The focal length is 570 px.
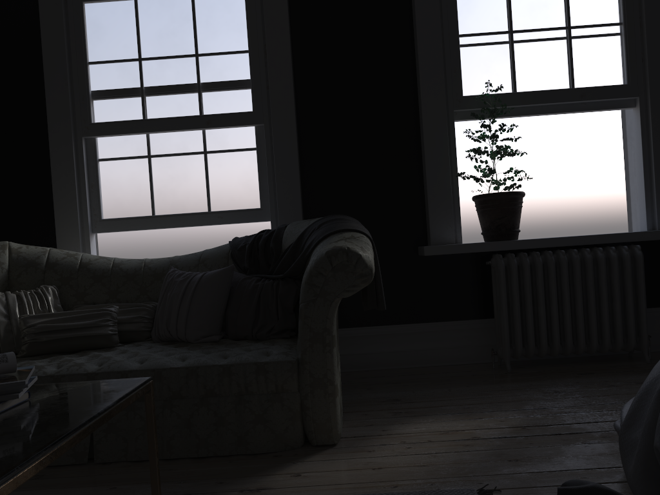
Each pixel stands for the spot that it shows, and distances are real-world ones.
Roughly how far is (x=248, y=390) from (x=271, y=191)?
6.27 ft

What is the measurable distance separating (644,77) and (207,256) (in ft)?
11.3

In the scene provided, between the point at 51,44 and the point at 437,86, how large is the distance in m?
2.87

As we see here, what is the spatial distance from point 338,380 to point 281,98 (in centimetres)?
231

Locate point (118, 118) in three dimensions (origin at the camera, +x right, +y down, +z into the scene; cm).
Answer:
(-158, -105, 429)

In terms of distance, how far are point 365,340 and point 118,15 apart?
10.1ft

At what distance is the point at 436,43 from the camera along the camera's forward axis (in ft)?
13.8

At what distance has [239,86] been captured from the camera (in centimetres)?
427

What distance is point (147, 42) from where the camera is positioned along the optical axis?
4279 mm

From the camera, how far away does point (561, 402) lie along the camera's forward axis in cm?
317

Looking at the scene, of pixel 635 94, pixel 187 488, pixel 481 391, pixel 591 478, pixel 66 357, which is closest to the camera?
pixel 591 478

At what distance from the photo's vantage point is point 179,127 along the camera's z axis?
4260mm

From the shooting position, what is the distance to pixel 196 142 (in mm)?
4339

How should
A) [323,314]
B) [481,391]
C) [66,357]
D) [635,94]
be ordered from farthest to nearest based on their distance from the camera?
[635,94]
[481,391]
[66,357]
[323,314]

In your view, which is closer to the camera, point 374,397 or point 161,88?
point 374,397

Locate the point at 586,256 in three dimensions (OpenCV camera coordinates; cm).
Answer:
(178, -1, 398)

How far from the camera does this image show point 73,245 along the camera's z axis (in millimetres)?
4251

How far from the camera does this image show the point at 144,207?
171 inches

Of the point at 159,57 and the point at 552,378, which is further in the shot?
the point at 159,57

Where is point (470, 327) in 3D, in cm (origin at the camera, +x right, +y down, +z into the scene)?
(106, 52, 434)

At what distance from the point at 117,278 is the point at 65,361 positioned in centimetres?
88

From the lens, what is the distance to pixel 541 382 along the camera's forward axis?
143 inches

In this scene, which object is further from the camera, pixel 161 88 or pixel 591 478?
pixel 161 88
